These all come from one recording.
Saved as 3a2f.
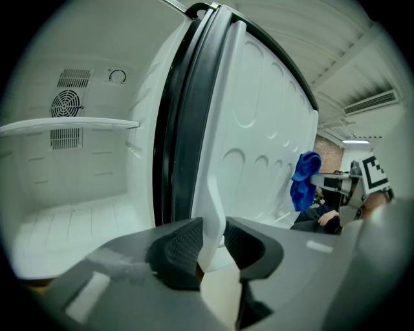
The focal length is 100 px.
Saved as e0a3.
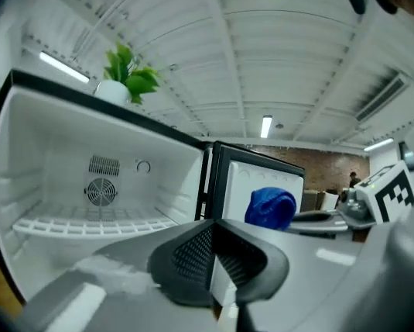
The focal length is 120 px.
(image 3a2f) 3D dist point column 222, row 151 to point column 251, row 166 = 6.2 cm.
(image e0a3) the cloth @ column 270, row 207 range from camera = 11.0 cm.
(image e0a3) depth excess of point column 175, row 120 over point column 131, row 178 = 325.8 cm.
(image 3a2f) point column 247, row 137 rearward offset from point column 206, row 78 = 5.7 cm.
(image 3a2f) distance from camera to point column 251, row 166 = 14.8 cm.
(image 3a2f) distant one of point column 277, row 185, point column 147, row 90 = Point column 277, row 185.
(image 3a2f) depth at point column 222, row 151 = 11.7 cm.
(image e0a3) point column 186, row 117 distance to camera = 332.9 cm.
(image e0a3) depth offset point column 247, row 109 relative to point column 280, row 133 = -68.2 cm.
